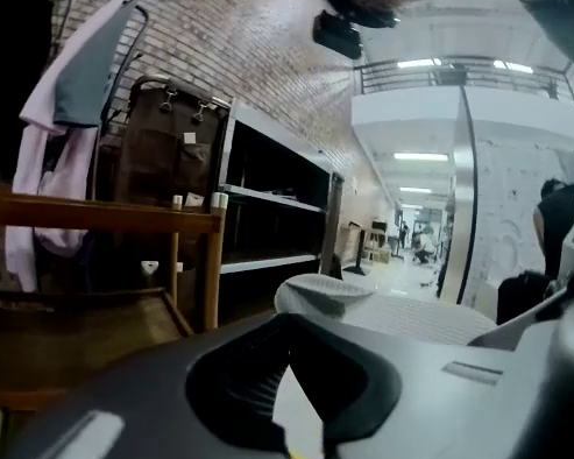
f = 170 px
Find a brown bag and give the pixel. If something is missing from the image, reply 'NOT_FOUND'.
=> (167, 155)
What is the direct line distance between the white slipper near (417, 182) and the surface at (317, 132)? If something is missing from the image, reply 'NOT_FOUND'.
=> NOT_FOUND
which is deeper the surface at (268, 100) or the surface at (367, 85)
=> the surface at (367, 85)
